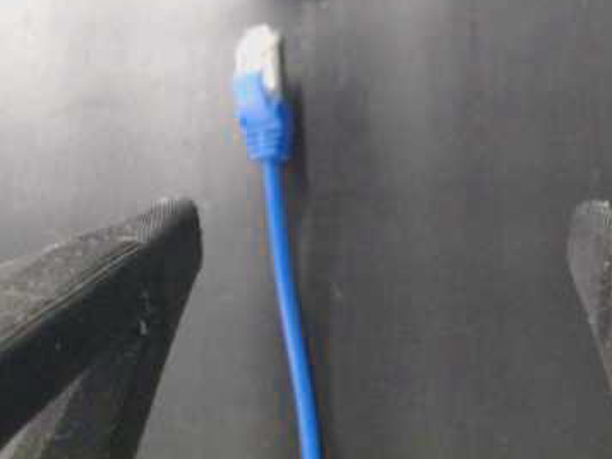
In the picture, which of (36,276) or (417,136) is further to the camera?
(417,136)

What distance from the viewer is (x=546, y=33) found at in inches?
11.94

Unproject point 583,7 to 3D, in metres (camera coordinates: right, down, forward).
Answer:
(0.077, -0.062, 0.304)

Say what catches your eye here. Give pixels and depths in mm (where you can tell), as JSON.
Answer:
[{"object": "blue cable", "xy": [290, 327]}, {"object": "plug", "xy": [259, 71], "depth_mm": 287}]

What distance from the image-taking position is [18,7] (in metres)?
0.322

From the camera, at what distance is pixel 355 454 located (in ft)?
0.928

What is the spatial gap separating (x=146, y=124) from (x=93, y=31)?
0.033 metres

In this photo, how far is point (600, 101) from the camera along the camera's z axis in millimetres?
297

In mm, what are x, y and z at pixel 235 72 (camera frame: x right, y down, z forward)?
(-19, -44, 310)

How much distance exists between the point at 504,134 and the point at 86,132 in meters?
0.115

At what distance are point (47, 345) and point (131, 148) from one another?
20.7cm

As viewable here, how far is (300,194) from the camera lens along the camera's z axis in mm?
300

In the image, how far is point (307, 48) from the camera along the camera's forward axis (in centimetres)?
31.0

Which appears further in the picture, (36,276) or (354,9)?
(354,9)

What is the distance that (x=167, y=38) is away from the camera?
315 mm

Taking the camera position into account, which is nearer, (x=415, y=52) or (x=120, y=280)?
(x=120, y=280)

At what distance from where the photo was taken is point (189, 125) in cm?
30.8

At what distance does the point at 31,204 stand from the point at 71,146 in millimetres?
19
